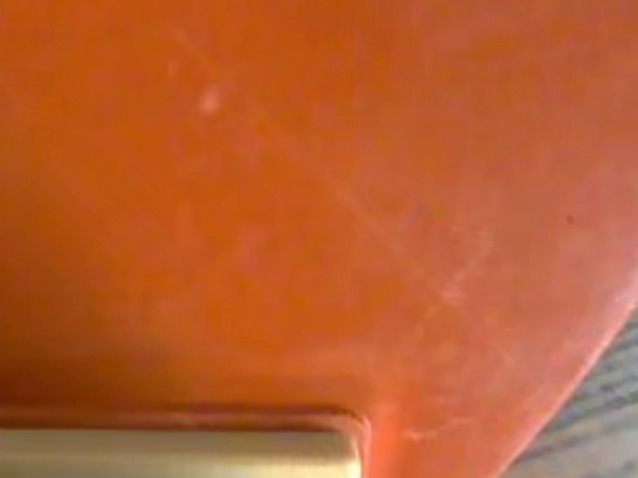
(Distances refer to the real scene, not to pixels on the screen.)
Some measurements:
distance between point (217,298) and point (115,349)	10 mm
distance point (471,166) to point (54,214)	35 mm
camera range to point (115,349)	71 mm
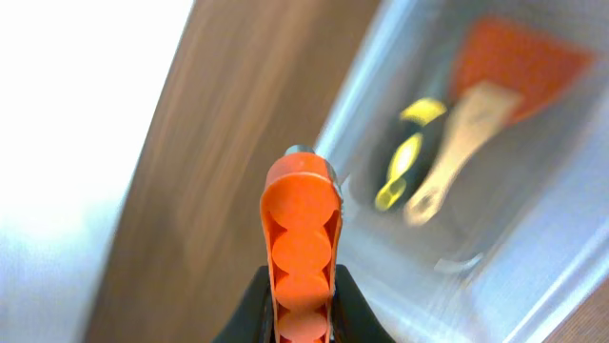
distance between point (481,218) and point (187,45)	373 mm
distance point (140,243) to point (216,243)	129 mm
camera range to point (188,42)	369 mm
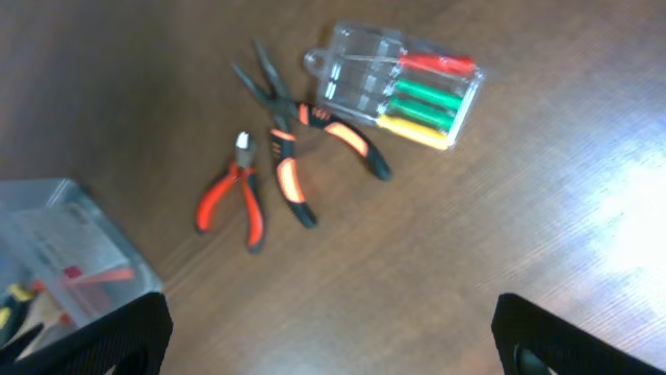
distance between point (50,214) and point (503,244)	407 mm
distance point (524,25) to point (532,147)	90 mm
camera range to point (16,140)	384 mm
